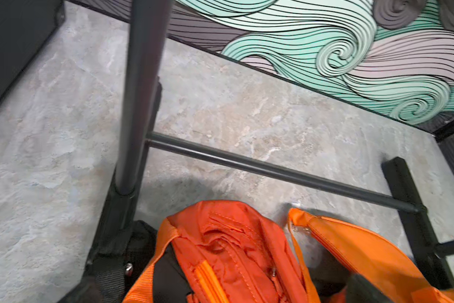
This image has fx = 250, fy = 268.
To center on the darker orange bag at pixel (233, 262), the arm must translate right.
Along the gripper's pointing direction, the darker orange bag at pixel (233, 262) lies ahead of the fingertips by 13.3 cm.
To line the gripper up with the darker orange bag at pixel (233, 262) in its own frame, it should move 1.2 cm right and 15.4 cm down.
